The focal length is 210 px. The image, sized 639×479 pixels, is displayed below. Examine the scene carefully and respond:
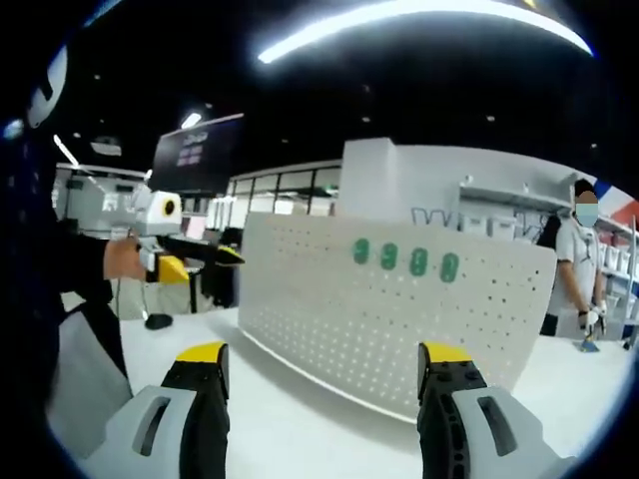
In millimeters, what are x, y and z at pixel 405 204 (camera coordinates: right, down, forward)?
(1100, -569, 2641)

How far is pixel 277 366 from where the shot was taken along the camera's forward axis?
45.2 centimetres

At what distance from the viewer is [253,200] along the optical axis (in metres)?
5.048

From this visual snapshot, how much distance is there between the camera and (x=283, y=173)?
4.541 m

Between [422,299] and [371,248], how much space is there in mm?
123

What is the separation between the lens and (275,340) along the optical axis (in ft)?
1.631

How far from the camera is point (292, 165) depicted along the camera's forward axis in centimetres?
427.3

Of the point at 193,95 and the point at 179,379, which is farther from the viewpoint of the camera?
the point at 193,95

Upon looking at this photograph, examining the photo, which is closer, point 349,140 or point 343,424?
point 343,424

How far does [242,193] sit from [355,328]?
5.441 metres

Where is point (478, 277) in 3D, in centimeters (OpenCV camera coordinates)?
(23.3, 4.7, 25.3)

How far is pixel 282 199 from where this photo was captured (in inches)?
181.67

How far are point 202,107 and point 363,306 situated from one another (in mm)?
3377

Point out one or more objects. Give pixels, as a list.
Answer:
- person [582,259]

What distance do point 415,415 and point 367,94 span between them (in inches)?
109.25

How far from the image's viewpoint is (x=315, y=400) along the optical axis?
350mm

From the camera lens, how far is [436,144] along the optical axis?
2.349 meters

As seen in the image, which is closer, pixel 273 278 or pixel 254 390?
pixel 254 390
